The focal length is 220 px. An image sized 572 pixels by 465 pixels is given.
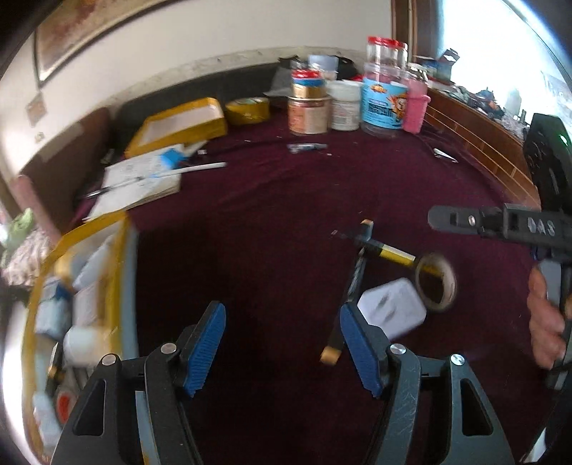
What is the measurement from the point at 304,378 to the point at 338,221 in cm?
16.6

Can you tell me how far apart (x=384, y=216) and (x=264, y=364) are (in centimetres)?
20.7

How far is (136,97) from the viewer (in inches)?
42.25

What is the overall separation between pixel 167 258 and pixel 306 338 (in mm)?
168

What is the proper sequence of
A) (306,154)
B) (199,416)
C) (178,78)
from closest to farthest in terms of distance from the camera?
(199,416)
(306,154)
(178,78)

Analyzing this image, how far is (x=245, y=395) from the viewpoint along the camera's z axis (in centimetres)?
13.2

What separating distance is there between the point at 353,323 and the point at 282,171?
0.870ft

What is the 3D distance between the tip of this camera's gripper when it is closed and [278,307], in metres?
0.051

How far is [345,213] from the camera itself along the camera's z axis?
0.812ft

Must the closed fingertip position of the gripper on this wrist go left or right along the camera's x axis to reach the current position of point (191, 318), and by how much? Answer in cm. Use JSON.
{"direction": "left", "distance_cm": 8.0}

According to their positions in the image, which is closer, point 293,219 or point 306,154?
point 293,219

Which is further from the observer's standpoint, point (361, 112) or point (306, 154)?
point (361, 112)

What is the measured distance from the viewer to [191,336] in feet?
0.266

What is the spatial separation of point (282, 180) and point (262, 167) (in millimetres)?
51

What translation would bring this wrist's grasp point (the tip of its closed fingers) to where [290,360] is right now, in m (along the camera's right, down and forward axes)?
(0.006, 0.050, 0.019)

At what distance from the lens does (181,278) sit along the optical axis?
0.202m

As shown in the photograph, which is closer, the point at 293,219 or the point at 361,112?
the point at 293,219

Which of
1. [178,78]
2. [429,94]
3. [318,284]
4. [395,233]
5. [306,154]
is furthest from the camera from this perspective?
[178,78]

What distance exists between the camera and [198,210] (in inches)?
10.50

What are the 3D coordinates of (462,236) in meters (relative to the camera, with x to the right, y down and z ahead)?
(0.235, -0.014, 0.216)

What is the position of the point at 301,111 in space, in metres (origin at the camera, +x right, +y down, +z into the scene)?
(0.036, -0.253, 0.354)

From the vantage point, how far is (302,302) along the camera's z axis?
18.1cm

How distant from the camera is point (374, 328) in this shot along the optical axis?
0.085 metres

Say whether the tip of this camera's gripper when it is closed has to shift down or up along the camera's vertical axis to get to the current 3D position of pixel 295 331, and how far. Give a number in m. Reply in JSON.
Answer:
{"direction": "down", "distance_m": 0.032}

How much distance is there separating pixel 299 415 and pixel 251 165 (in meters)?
0.330

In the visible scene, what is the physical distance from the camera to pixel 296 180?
0.293 m

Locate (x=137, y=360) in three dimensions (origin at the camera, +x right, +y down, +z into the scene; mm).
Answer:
(-59, 46, 66)
